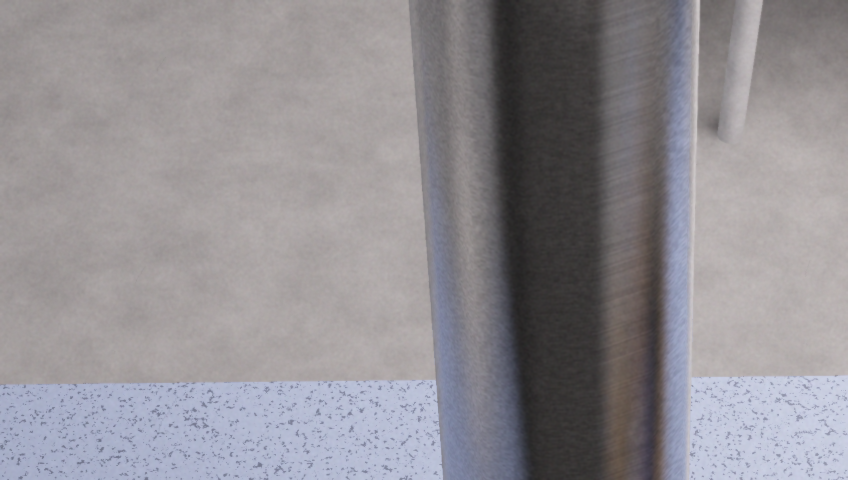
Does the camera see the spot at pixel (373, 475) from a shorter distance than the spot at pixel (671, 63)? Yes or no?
No
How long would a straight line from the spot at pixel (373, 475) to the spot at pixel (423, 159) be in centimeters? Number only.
58.2
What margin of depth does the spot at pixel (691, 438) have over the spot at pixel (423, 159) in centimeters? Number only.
58.5
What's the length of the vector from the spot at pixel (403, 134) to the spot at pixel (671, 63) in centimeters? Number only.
190.9
